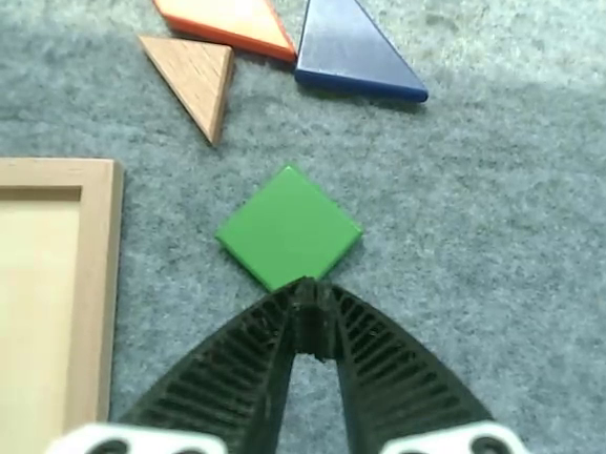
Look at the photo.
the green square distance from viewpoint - 16 centimetres
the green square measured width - 4 centimetres
